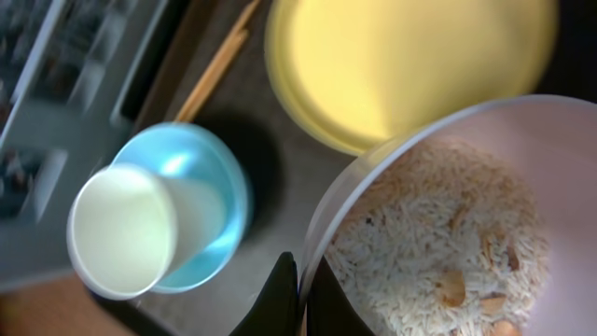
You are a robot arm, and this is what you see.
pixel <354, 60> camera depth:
236 millimeters
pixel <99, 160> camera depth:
257 millimeters
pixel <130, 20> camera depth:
229 millimeters
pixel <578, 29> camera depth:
203 millimeters
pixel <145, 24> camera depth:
241 millimeters
